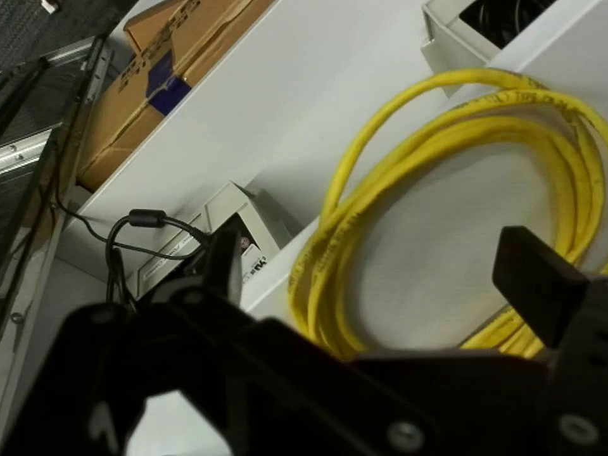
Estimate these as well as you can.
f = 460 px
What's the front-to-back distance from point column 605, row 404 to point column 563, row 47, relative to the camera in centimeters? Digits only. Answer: 13.1
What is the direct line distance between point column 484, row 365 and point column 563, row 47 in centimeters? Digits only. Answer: 17.2
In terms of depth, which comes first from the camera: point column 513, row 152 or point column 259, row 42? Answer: point column 513, row 152
